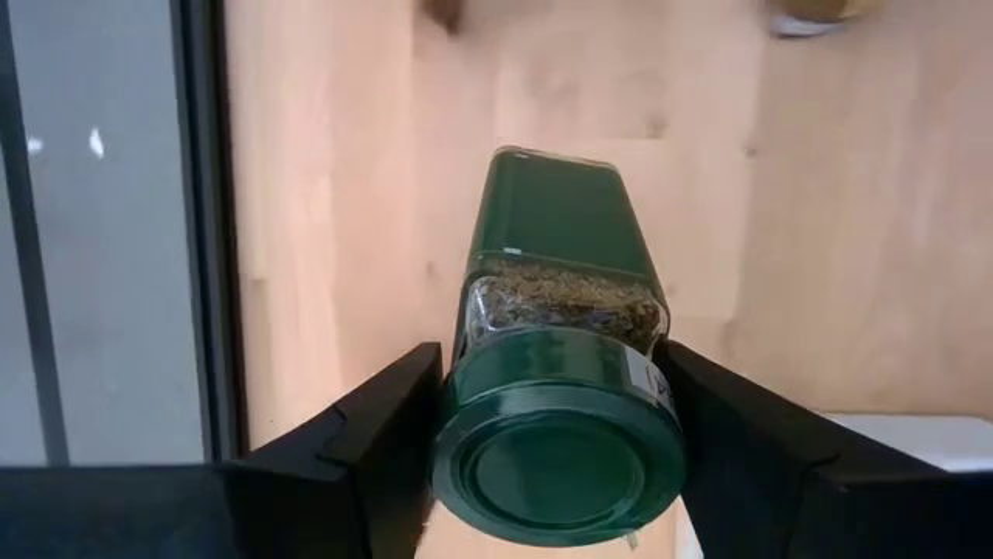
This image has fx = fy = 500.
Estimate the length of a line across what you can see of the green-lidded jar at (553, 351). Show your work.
Actual span ≈ 3.8 cm
Edge pixels: (456, 334), (658, 370)
Apparent span = sqrt((658 - 456)^2 + (370 - 334)^2) = 205 px
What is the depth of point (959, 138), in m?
0.256
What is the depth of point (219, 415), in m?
0.313
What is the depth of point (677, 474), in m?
0.081
